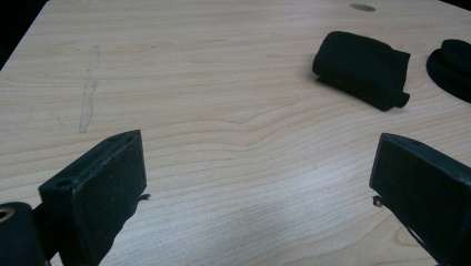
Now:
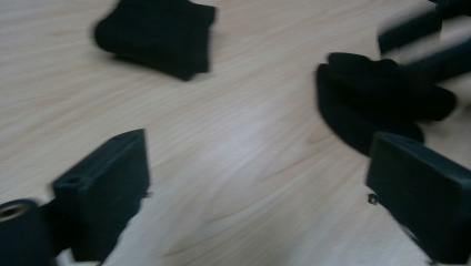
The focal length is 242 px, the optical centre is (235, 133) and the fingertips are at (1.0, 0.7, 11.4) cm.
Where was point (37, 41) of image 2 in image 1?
[260, 59]
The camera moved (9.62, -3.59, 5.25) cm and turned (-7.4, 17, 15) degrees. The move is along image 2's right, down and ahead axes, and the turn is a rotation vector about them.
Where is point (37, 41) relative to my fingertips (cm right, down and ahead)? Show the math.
Match in image 1: (260, 59)
Lens distortion: small
Corrected for the turn = (260, 59) rotated by (7.4, -17, -15) degrees = (161, 26)
Parallax in x = 161 - 37 = 124 px
Pixels from centre = 161 - 235 = -74 px
Depth = (focal length * move right - pixels from centre * move ahead) / parallax = (242 * 9.62 - (-74) * 5.25) / 124 = (2328.04 - (-388.5)) / 124 = 2716.54 / 124 = 21.9 cm
Right of the camera ~ -18.2 cm
Down from the camera ~ -8.4 cm
From the fingertips = (right, down, depth) - fingertips = (-18.2, -8.4, 21.9) - (1.0, 0.7, 11.4) = (-19.2, -9.1, 10.5) cm
Is that point where the fingertips would close? no
